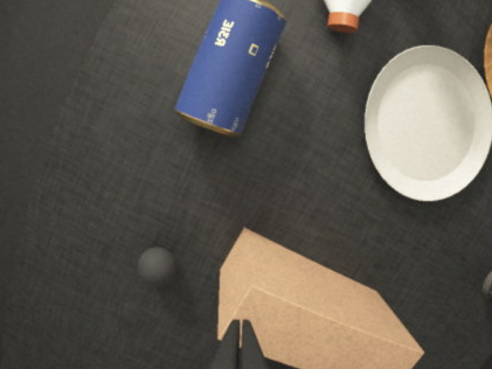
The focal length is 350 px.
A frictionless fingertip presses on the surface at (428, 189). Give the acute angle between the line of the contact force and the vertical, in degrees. 33 deg
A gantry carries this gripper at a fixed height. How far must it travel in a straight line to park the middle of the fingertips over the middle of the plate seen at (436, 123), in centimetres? 23.5 centimetres
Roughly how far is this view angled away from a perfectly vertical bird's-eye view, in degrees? 12 deg
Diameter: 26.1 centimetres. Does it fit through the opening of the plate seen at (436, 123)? no
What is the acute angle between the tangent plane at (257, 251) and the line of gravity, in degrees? 0 deg
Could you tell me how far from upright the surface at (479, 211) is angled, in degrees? 90 deg
